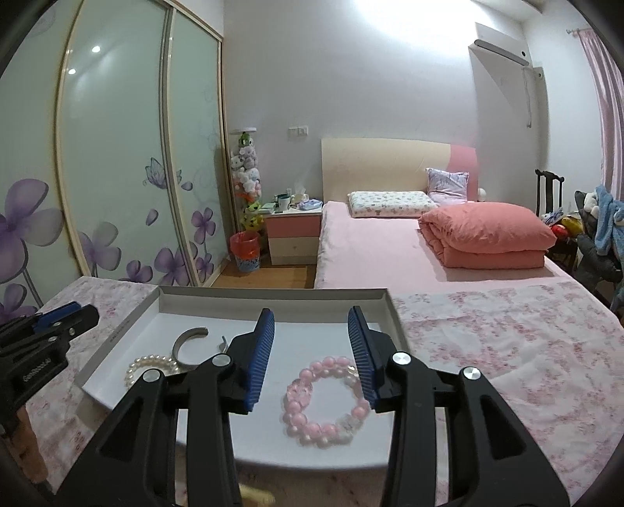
Q: Pixel (280, 46) is how far from the camera? Use millimetres.
A: 1555
Q: Pixel (362, 273) is how far from the camera? Use millimetres.
A: 990
Q: Pixel (231, 216) is how far from the camera? Use millimetres.
A: 2195
Q: Pixel (402, 304) is how far from the camera? Use millimetres.
A: 300
